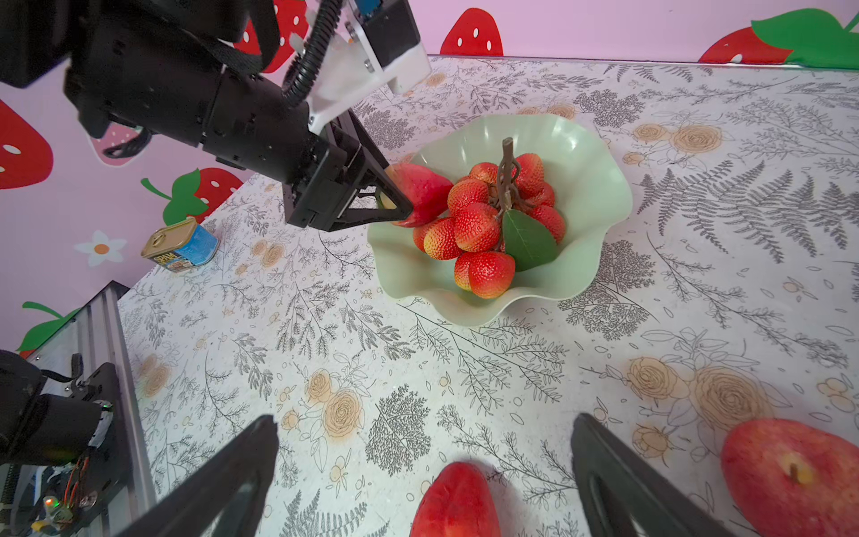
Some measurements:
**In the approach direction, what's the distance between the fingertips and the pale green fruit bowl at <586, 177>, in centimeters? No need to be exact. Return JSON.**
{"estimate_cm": 21}

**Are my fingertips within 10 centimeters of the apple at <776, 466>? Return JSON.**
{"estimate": false}

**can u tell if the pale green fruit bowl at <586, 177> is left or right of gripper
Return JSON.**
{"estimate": "right"}

